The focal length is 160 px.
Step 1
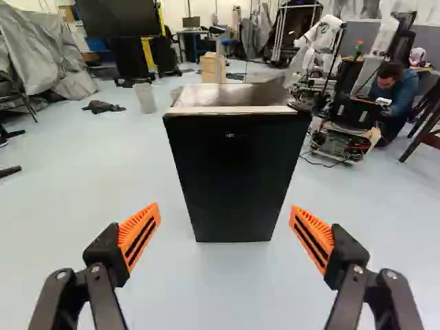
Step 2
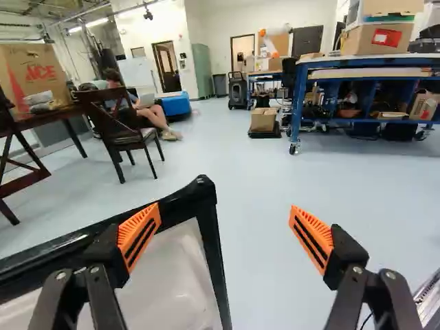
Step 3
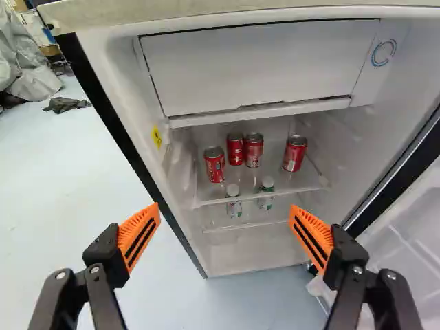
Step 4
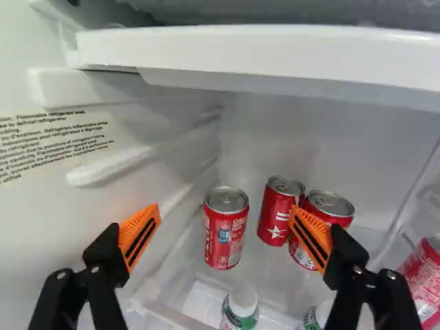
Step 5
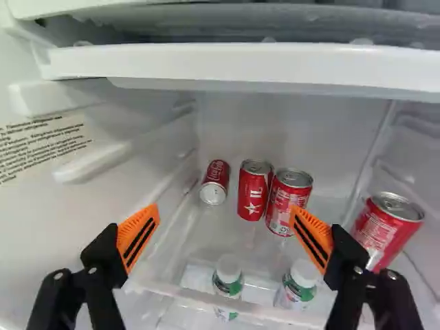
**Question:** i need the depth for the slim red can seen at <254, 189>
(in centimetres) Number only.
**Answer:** 26

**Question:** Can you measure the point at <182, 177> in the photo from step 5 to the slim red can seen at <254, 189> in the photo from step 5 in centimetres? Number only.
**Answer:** 15

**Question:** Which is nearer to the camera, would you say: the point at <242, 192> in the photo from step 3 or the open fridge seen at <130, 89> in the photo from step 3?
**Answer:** open fridge seen at <130, 89> in the photo from step 3

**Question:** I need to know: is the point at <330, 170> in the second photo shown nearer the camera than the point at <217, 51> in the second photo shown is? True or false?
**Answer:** True.

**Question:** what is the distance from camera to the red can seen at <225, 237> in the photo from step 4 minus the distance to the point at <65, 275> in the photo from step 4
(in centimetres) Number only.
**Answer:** 9

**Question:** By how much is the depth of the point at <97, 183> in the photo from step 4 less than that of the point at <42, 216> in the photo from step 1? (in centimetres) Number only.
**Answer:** 104

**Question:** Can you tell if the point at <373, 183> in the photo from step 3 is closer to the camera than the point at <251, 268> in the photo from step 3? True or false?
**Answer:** True.

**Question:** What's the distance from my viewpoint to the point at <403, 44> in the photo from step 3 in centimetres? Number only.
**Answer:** 24

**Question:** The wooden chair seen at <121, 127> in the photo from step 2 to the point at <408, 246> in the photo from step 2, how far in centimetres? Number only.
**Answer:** 235

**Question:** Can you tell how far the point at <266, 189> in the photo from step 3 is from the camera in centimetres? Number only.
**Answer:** 55

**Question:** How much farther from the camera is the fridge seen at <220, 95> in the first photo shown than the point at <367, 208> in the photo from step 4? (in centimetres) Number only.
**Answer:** 34

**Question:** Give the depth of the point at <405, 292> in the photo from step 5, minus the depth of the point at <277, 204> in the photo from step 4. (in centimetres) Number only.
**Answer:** -14

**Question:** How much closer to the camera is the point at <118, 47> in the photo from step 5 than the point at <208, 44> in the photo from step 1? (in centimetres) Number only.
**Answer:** 609

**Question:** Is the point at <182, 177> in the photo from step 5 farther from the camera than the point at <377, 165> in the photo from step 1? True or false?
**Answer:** False.

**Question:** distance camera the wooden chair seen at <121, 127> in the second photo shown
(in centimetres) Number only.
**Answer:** 157

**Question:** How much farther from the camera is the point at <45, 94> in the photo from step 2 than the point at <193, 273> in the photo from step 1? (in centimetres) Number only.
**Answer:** 57

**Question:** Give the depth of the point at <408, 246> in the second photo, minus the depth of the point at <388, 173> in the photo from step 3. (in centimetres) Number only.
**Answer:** 63

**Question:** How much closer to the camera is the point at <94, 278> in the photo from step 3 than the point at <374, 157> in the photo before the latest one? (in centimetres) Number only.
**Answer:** 20

